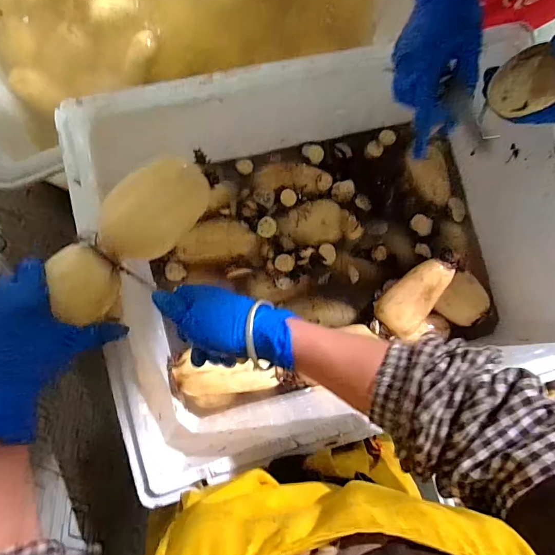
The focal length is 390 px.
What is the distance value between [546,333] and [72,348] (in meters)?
0.607

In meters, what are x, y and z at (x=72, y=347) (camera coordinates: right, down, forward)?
(-0.185, 0.063, 0.355)

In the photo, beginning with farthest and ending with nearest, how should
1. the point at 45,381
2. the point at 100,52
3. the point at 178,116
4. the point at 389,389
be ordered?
the point at 100,52
the point at 178,116
the point at 45,381
the point at 389,389

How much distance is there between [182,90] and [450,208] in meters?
0.471

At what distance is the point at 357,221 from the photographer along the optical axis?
640mm

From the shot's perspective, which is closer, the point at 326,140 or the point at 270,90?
the point at 270,90

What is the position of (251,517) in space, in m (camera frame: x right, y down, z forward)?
(-0.015, 0.141, 0.229)

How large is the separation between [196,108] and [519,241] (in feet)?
1.602

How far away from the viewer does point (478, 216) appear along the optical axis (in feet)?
2.106

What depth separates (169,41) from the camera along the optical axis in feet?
2.541

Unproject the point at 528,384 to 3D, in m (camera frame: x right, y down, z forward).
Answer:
(0.171, 0.073, 0.265)

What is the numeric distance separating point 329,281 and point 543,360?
0.304 m

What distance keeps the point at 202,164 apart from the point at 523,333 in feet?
1.752

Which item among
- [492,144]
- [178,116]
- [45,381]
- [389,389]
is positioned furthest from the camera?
[492,144]

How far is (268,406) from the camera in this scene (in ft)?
1.863

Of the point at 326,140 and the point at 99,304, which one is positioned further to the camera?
the point at 326,140

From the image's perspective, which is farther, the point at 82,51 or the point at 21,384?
the point at 82,51

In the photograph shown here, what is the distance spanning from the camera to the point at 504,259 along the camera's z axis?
607mm

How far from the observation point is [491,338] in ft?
2.157

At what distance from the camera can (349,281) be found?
25.44 inches

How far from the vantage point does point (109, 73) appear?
73.2cm

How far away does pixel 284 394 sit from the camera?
60.7 centimetres

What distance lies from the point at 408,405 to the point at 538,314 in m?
0.408
